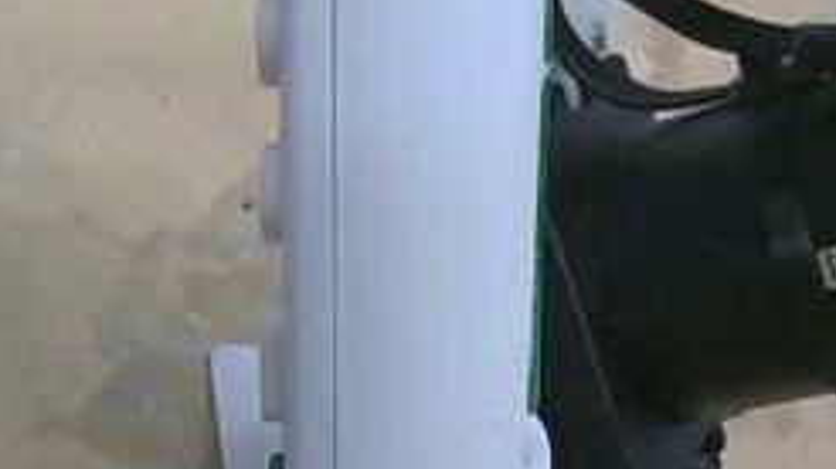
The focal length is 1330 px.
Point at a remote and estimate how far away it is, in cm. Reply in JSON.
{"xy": [406, 178], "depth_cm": 8.6}
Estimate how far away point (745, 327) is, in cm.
22.3
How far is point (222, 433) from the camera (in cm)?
33.8
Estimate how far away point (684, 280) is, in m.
0.223
